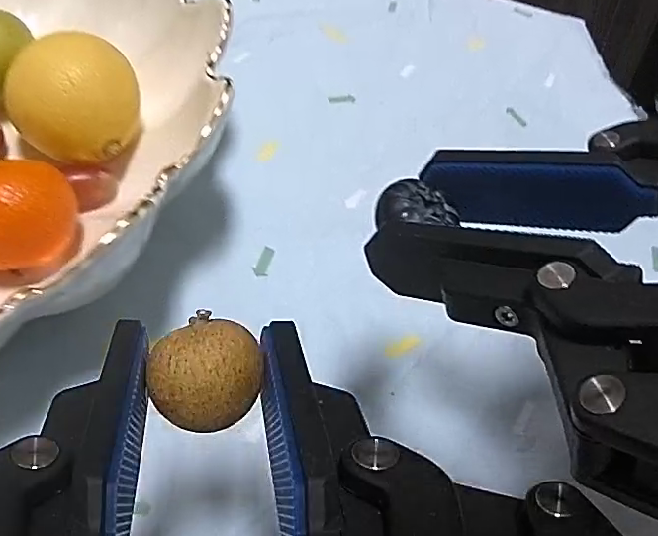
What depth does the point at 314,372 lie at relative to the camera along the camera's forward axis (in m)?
0.217

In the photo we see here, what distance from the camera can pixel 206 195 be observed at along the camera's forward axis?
25.6 centimetres

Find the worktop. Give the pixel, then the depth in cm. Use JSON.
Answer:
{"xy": [410, 67], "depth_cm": 34.1}

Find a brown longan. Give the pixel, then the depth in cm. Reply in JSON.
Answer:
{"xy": [204, 375], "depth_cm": 10.7}

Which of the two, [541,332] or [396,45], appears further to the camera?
[396,45]

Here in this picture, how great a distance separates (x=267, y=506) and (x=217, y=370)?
9.5cm

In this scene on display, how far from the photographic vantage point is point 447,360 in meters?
0.229

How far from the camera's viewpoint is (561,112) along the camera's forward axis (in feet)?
1.104

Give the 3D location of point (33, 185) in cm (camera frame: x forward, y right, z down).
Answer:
(18.7, -9.9, -2.6)

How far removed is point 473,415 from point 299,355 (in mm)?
127

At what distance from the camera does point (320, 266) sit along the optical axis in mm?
245

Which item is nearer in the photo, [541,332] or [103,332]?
[541,332]

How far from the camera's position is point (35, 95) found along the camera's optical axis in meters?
0.208

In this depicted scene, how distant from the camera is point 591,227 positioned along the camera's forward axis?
0.134 meters

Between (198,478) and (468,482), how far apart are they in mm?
91

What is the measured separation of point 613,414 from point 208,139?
147 mm

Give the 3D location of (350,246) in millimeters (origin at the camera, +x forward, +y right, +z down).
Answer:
(254, 9, -9)

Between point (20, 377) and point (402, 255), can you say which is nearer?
point (402, 255)

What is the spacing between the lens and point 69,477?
0.246 feet
